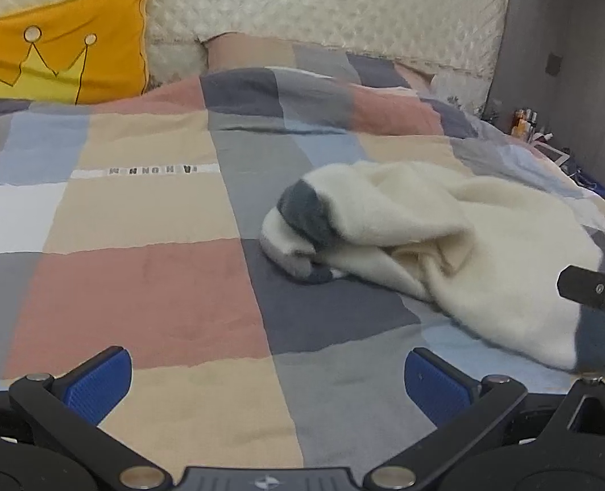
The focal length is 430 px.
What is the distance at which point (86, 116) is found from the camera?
0.742 m

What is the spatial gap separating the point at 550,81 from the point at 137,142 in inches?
62.69

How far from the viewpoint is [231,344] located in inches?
14.68

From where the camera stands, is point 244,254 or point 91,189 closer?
point 244,254

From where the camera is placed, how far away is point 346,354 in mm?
383

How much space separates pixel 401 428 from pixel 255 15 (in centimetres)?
109.7

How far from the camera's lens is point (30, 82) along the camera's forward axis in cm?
80.3

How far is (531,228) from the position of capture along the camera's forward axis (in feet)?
1.797

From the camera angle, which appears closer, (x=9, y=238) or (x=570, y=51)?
(x=9, y=238)

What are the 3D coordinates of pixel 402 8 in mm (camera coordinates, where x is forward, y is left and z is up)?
(1149, -319, 726)

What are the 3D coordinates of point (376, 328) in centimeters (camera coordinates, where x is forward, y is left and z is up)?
(41.7, -7.4, -8.2)

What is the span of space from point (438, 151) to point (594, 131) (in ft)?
3.114

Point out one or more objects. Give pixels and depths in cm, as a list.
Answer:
- checked bedspread [133, 288]: 41.1 cm
- grey wardrobe [571, 55]: 136.5 cm
- orange crown pillow [42, 50]: 81.5 cm
- quilted headboard [270, 27]: 108.6 cm
- cream fleece garment [452, 248]: 47.2 cm

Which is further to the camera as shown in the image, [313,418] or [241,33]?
[241,33]

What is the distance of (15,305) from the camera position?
1.169 feet

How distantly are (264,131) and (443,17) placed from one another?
829 millimetres

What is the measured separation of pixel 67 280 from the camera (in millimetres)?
403

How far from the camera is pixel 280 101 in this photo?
2.894 ft
